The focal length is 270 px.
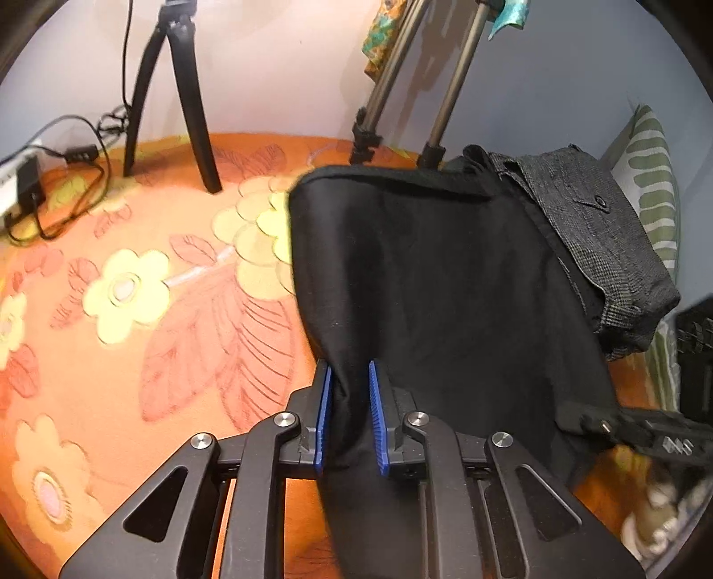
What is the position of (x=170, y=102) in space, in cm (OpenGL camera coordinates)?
(-21.6, 22.8, -21.0)

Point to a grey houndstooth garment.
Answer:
[602, 249]

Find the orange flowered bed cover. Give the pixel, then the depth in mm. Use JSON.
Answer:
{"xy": [134, 311], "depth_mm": 128}

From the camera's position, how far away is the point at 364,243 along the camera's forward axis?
0.154 metres

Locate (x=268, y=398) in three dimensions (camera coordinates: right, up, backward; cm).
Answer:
(-4.2, -5.3, -12.6)

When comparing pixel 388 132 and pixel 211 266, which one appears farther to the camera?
pixel 388 132

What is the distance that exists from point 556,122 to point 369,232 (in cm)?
46.9

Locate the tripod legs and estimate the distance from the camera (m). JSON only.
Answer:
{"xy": [385, 83], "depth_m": 0.198}

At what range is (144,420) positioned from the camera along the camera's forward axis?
0.096m

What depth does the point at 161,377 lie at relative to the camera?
113 millimetres

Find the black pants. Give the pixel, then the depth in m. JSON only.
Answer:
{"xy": [446, 285], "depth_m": 0.165}

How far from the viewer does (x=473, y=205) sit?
199 millimetres

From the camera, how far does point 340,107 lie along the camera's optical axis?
28.5 centimetres

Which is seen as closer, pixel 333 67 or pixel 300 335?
pixel 300 335

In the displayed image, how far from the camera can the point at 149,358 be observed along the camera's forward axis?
116mm

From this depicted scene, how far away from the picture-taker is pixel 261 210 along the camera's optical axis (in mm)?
206

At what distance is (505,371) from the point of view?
5.82 inches

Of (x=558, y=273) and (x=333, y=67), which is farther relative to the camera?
(x=333, y=67)

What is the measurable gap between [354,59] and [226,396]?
0.348m

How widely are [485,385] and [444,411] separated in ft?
0.114

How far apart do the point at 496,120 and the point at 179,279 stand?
454 millimetres
